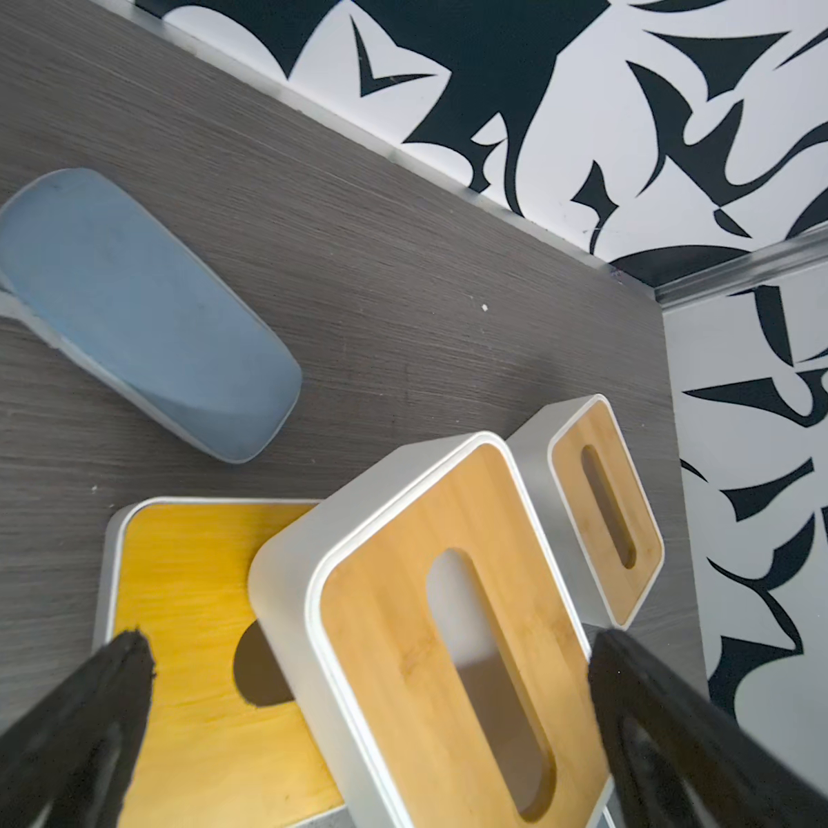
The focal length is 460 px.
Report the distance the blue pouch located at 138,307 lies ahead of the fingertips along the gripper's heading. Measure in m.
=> roughly 0.179 meters
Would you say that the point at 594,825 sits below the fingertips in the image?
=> yes
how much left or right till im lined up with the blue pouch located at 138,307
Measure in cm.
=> 12.0 centimeters to the left
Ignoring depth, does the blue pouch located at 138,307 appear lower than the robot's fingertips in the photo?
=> no
